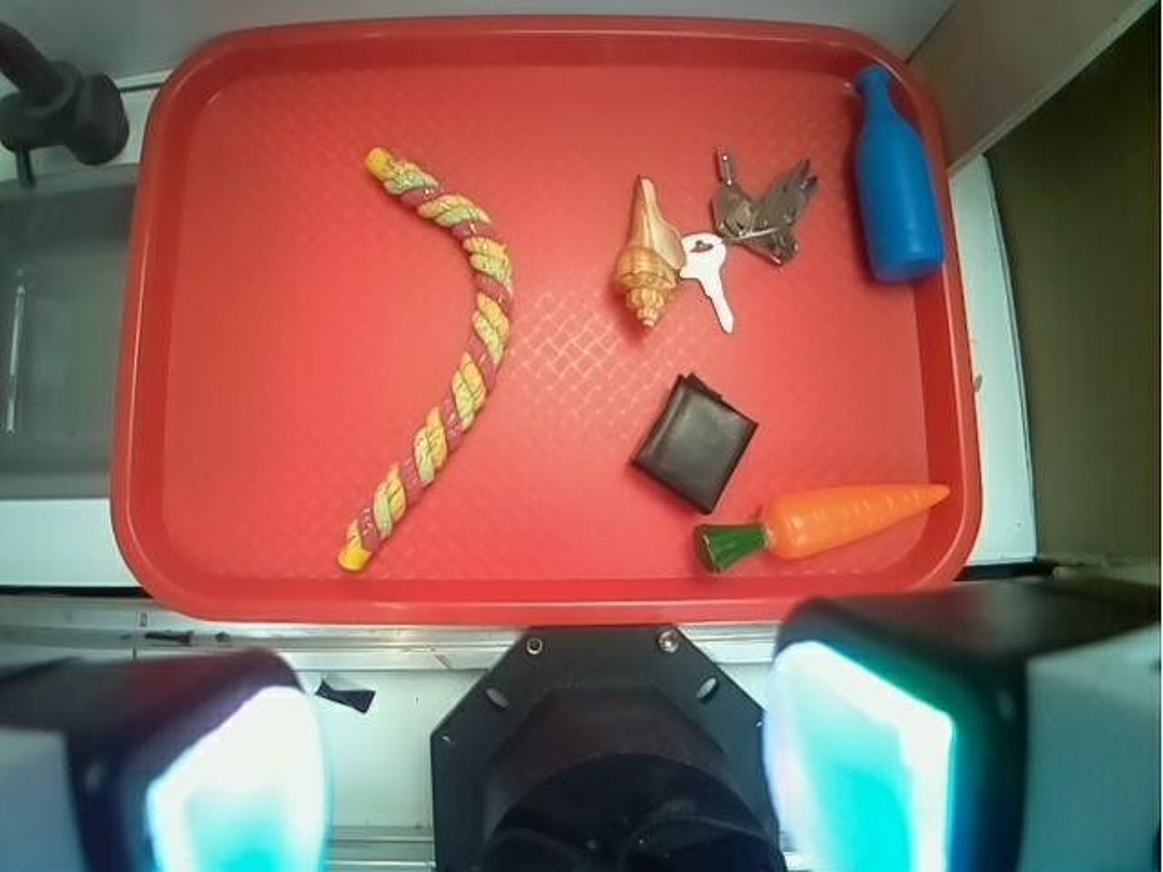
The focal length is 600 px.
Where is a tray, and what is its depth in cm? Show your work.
Position in the image: (255, 182)
Edge pixels: (124, 322), (964, 322)
Span in pixels = 964 - 124 = 840 px
True span ≈ 40.8 cm
Depth = focal length · true span / span in pixels = 600 · 40.8 / 840 = 29.1 cm
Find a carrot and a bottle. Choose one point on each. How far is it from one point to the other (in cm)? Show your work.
Carrot: pixel (827, 520), depth ≈ 26.2 cm
Bottle: pixel (896, 173), depth ≈ 28.2 cm
Offset in the image plane ≈ 17.3 cm
Depth offset = 28.2 - 26.2 = 2.0 cm
Distance = √(offset in the image plane² + depth offset²) = √(17.3² + 2.0²) = 17.4 cm
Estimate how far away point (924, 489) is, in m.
0.273
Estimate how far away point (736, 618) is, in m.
0.269
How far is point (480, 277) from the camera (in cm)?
28.2
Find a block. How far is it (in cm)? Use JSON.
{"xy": [695, 442], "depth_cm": 26.7}
